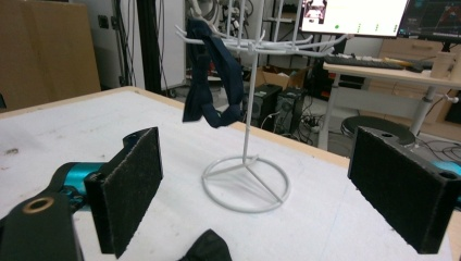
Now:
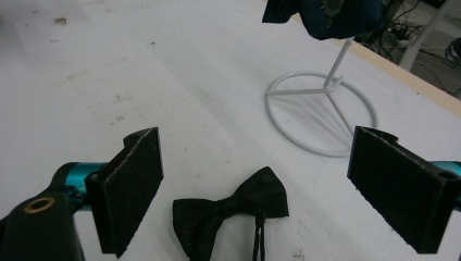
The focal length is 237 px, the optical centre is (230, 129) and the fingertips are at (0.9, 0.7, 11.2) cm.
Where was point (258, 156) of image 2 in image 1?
[201, 224]
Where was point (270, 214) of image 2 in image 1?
out of view
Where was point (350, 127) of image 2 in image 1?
[270, 189]
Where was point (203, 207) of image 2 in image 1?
out of view
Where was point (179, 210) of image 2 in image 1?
out of view
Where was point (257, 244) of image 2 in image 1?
out of view
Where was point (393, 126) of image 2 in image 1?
[301, 182]
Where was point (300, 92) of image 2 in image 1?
[227, 170]
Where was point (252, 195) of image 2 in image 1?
[201, 252]
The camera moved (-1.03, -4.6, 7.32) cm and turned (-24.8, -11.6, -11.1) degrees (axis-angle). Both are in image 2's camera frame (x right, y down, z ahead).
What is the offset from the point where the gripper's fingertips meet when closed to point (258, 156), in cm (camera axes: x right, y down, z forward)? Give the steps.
In image 1: (201, 224)
Lens distortion: small
Corrected for the turn = (201, 224) rotated by (24.8, 11.6, 11.1) degrees = (243, 115)
Parallax in y = 115 - 156 = -41 px
Pixels from centre = 115 - 129 = -14 px
Depth = (focal length * move down - pixels from centre * move ahead) / parallax = (237 * (-4.6) - (-14) * 7.32) / (-41) = (-1090.2 - (-102.48)) / (-41) = -987.72 / (-41) = 24.1 cm
Right of the camera = (x - centre x) * depth / focal length = (258 - 230) * 24.1 / 237 = 2.8 cm
Down from the camera = (y - centre y) * depth / focal length = (156 - 129) * 24.1 / 237 = 2.7 cm
From the fingertips = (right, down, depth) - fingertips = (2.8, 2.7, 24.1) - (0.9, 0.7, 11.2) = (1.9, 2.0, 12.9) cm
Would closing now pinch that exact spot? no
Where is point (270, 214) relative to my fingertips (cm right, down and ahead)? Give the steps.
In image 1: out of view, so can't triangulate
Depth ≈ 20.0 cm
Right of the camera = (x - centre x) * depth / focal length = (270 - 230) * 20.0 / 237 = 3.4 cm
Down from the camera = (y - centre y) * depth / focal length = (214 - 129) * 20.0 / 237 = 7.2 cm
From the fingertips = (right, down, depth) - fingertips = (3.4, 7.2, 20.0) - (0.9, 0.7, 11.2) = (2.5, 6.5, 8.8) cm
Would closing now pinch that exact spot? no
